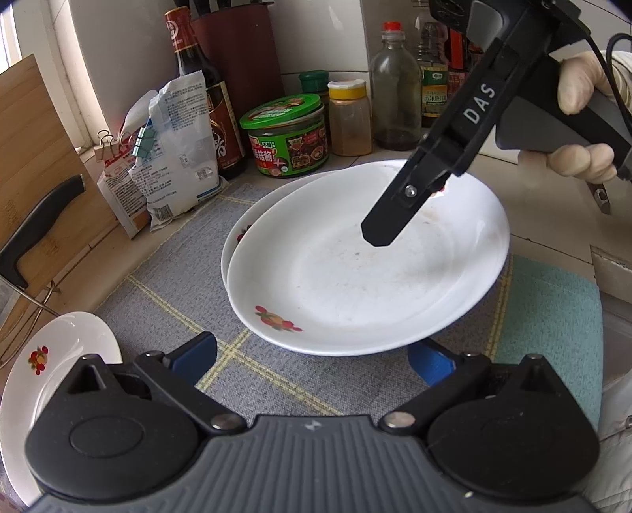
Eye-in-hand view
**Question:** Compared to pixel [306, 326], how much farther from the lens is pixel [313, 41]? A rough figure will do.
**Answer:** about 0.17 m

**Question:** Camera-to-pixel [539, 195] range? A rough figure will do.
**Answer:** about 0.26 m

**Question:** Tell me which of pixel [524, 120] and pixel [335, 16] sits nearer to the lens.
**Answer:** pixel [524, 120]

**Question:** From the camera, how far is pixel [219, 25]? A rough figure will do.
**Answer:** about 0.27 m

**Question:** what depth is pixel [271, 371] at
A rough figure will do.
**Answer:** about 0.18 m

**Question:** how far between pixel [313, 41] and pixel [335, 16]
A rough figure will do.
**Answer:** about 0.05 m

